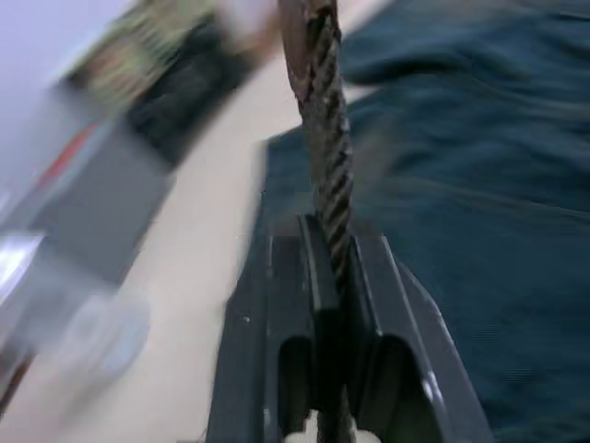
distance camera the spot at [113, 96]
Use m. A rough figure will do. Depth: 0.55 metres.
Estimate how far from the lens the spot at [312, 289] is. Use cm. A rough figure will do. 6 centimetres.
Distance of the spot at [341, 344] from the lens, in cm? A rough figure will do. Somewhere near 6 centimetres.
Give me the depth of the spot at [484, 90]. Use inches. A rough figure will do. About 12 inches.
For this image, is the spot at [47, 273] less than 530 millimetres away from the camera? Yes.
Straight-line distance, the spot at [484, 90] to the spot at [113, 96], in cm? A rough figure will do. Close to 50 centimetres.
